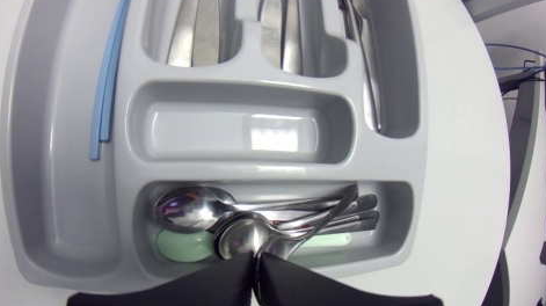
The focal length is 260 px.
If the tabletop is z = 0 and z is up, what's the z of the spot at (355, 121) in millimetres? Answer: It's 43 millimeters up.
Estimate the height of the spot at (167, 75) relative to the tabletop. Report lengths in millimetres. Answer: Its height is 45 millimeters.
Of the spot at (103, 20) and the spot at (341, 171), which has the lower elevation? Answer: The spot at (103, 20) is lower.
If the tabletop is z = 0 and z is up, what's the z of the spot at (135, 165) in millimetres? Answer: It's 40 millimeters up.
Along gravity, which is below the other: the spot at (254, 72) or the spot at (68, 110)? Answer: It's the spot at (68, 110).
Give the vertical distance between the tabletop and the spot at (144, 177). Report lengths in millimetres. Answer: Its height is 40 millimeters.
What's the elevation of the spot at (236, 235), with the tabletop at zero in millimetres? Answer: It's 25 millimeters up.
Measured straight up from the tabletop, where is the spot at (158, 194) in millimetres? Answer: Its height is 27 millimeters.
